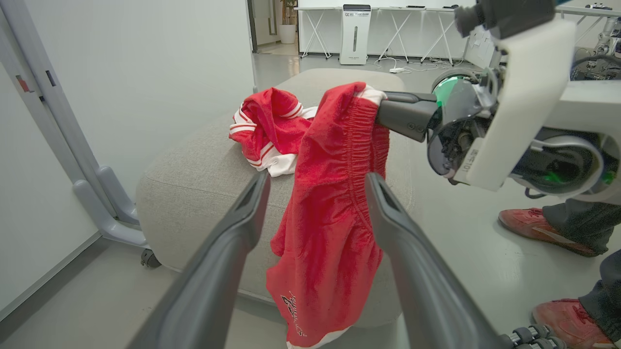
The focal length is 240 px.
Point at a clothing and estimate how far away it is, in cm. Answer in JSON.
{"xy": [268, 129], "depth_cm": 39.1}
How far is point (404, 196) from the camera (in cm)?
37.8
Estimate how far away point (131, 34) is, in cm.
65.6
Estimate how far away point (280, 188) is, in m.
0.386
